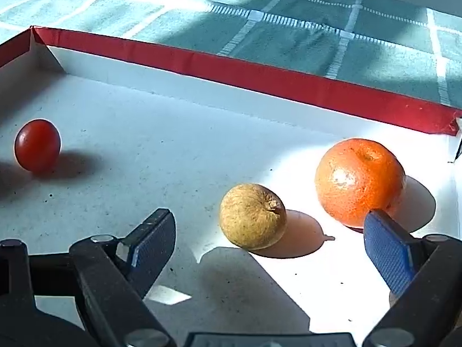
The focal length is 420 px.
Prompt: To keep the red tomato seen at column 36, row 148 in the shot while discarding one half, left or right, which half goes? Return JSON.
Response: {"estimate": "right"}

Prompt: If the image were mistakenly rotated a full 360 degrees, which side of centre would the red tomato seen at column 36, row 148 land on, right or left? Return JSON.
Response: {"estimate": "left"}

Prompt: After turning the picture upside down, would the red tomato seen at column 36, row 148 end up nearer the top edge than the brown round fruit seen at column 251, row 212? Return JSON.
Response: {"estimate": "no"}

